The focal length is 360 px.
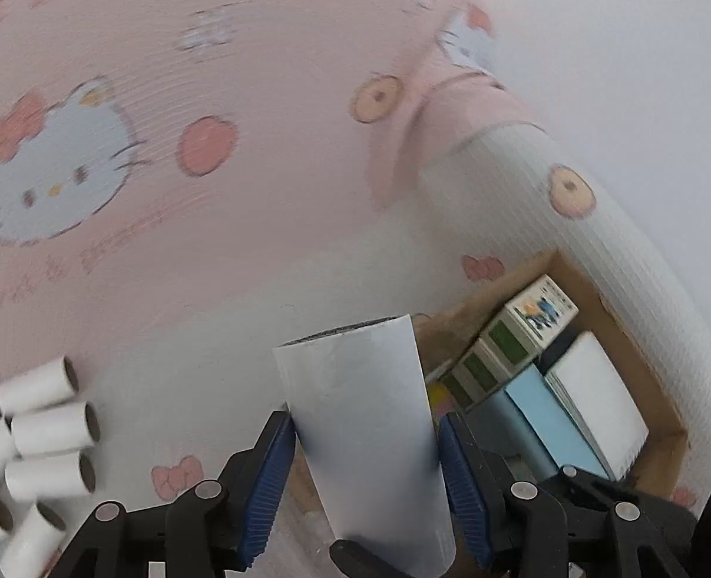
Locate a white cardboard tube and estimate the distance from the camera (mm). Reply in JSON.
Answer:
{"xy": [368, 438], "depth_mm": 103}

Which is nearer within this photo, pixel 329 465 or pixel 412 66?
pixel 329 465

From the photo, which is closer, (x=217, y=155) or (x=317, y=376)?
(x=317, y=376)

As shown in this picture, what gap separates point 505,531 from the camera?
61 mm

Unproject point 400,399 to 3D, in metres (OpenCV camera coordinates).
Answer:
(0.013, 0.033, 0.105)

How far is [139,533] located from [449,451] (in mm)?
90

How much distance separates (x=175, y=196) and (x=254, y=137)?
0.350 feet

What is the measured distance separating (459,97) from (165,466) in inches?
19.17

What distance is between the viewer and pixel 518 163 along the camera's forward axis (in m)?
0.327

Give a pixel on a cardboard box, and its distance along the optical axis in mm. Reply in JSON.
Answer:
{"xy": [638, 364], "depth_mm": 259}

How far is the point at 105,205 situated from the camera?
299 millimetres

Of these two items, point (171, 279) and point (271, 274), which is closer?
point (171, 279)

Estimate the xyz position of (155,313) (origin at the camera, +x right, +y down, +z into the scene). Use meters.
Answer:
(-0.228, 0.022, 0.368)

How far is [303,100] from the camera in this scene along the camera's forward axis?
1.210 ft

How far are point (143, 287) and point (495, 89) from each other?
459 mm

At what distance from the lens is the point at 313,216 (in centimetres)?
45.7

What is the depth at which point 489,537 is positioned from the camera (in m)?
0.060

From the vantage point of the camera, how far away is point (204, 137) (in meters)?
0.333

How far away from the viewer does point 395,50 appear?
36.9 cm
